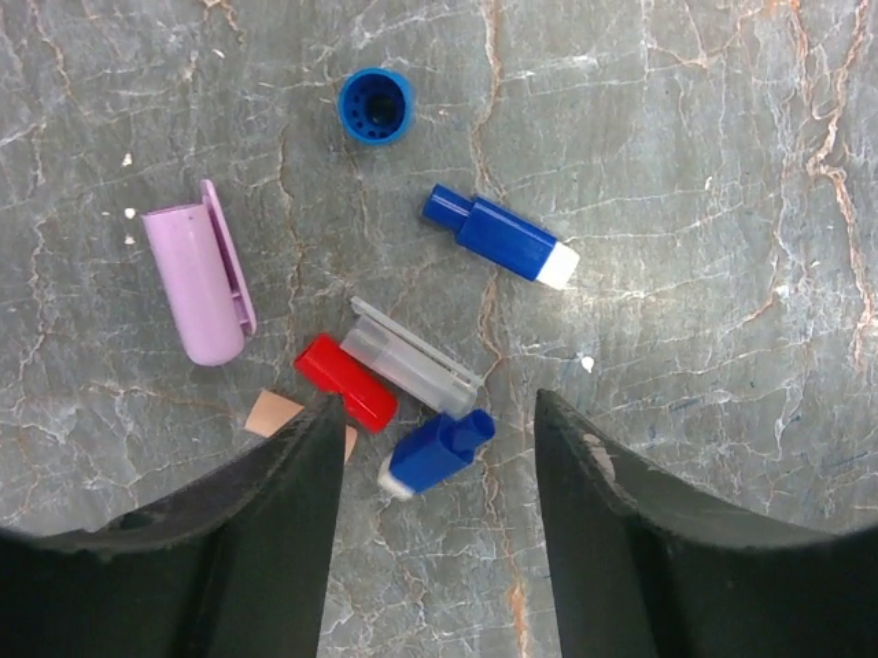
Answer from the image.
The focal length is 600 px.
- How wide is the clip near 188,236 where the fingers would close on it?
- I'd estimate 1.8 centimetres.
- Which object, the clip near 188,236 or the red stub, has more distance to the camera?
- The red stub is deeper.
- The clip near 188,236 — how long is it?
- It measures roughly 3.9 centimetres.
